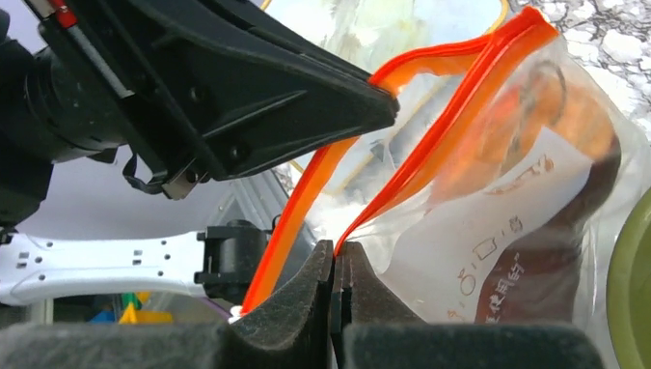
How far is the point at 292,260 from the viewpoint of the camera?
581 mm

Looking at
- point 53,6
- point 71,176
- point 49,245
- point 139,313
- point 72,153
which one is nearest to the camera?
point 53,6

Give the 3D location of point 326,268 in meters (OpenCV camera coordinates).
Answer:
(0.000, 0.023, 0.113)

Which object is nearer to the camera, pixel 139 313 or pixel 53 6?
pixel 53 6

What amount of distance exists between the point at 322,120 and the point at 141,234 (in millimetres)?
683

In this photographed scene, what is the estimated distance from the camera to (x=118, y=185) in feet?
2.289

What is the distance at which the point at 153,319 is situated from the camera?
766 mm

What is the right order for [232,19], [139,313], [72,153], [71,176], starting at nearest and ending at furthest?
[232,19]
[72,153]
[71,176]
[139,313]

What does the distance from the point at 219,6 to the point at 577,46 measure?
34.7 centimetres

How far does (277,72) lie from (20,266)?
0.412m

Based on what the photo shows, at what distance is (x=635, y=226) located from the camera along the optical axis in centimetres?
16.1

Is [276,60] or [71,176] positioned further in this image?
[71,176]

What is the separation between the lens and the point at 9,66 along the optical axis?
0.200 metres

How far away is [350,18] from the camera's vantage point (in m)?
0.459

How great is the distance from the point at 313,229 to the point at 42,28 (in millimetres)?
446

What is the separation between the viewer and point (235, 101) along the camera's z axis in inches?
7.00

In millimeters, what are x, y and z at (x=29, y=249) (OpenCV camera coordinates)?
(-298, 66, 442)

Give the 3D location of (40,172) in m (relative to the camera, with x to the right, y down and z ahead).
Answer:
(-0.160, -0.007, 0.248)

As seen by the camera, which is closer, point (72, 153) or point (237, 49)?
point (237, 49)

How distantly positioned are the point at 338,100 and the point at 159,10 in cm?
7.0

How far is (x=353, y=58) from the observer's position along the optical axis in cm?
47.2

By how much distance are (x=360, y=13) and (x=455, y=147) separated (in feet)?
1.136

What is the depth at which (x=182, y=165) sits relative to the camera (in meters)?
0.188
